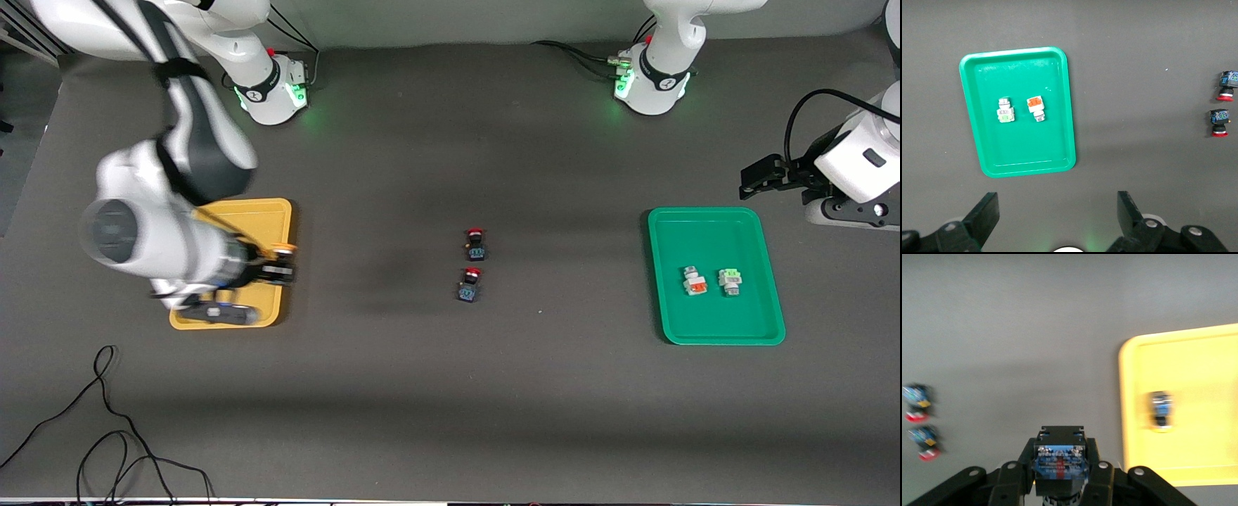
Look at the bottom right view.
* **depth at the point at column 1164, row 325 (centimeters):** 36.0
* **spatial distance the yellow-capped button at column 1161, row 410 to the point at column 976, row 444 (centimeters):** 42.2
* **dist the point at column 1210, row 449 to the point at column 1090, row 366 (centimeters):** 31.7
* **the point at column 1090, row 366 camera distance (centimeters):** 39.7
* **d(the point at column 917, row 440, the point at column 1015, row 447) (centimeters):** 22.4
